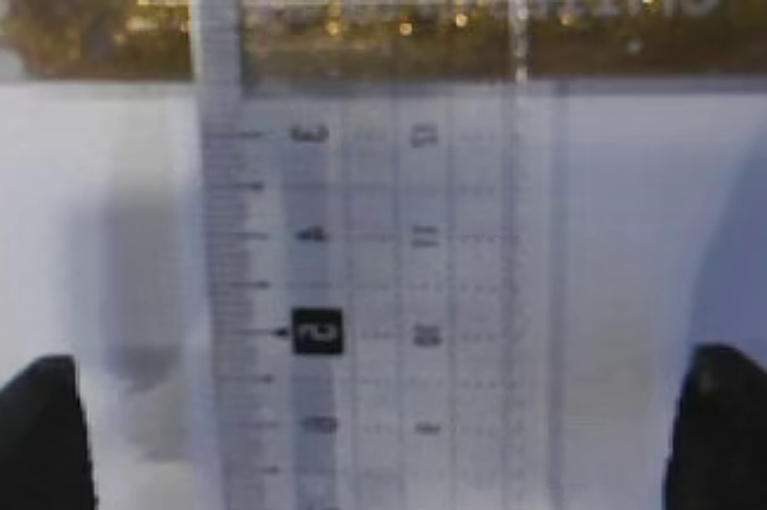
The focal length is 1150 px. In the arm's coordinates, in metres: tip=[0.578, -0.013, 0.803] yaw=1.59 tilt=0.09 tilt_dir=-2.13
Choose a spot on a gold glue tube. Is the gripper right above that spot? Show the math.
Gold glue tube: at (523, 3)
Spot straight below the gripper: (374, 382)
Gap right in the picture ~ 0.013 m
Gap up in the picture ~ 0.042 m
Picture right, in the arm's axes = (cos(yaw), sin(yaw)) = (cos(1.59), sin(1.59)) = (-0.019, 1.000)
Picture up, in the arm's axes = (-sin(yaw), cos(yaw)) = (-1.000, -0.019)
Move = gap right * picture right + gap up * picture up = 0.013 * (-0.019, 1.000) + 0.042 * (-1.000, -0.019) = (-0.042, 0.012) m
Target = tip + move = (0.578, -0.013) + (-0.042, 0.012) = (0.536, -0.001) m
Length of the move = sqrt((-0.042)**2 + 0.012**2) = 0.044 m
Lined up (within 0.02 m)? 0.044 >= 0.02, so no
